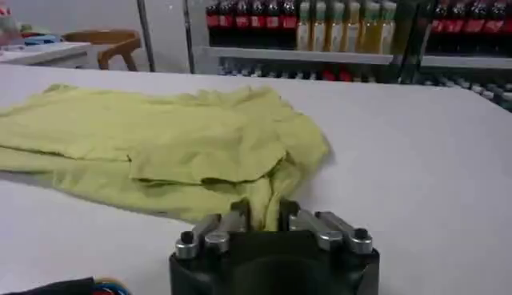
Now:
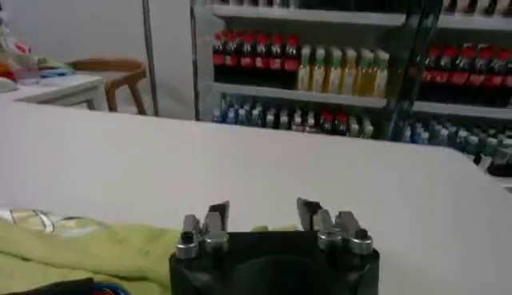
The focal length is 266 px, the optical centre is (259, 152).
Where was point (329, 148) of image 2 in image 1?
[325, 92]
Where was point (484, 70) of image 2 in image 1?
[503, 16]
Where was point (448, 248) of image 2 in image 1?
[454, 176]
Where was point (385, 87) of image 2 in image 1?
[391, 42]
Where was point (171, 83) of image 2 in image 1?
[168, 54]
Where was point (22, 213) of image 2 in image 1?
out of view
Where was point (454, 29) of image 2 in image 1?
out of view
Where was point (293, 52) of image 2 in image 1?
[291, 8]
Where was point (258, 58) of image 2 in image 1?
[254, 17]
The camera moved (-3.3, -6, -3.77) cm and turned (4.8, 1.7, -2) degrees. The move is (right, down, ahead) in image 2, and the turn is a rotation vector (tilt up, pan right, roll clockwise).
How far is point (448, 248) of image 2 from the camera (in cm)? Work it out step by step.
Same point in image 1: (454, 176)
Lens distortion: small
Corrected for the turn = (454, 176) rotated by (-4.8, -1.7, 2) degrees = (443, 205)
Shift in y = 205 - 248 = -43 px
Pixels from centre = 205 - 152 = 53 px
Depth = (focal length · move down - pixels from centre · move ahead) / shift = (266 · (-6) - 53 · (-3.77)) / (-43) = (-1596 - (-199.81)) / (-43) = -1396.19 / (-43) = 32.5 cm
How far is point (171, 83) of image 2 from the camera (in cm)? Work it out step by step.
Same point in image 1: (168, 54)
Lens distortion: small
Corrected for the turn = (168, 54) rotated by (-4.8, -1.7, 2) degrees = (165, 75)
Shift in y = 75 - 83 = -8 px, too small to triangulate
Depth by eye ≈ 204.5 cm
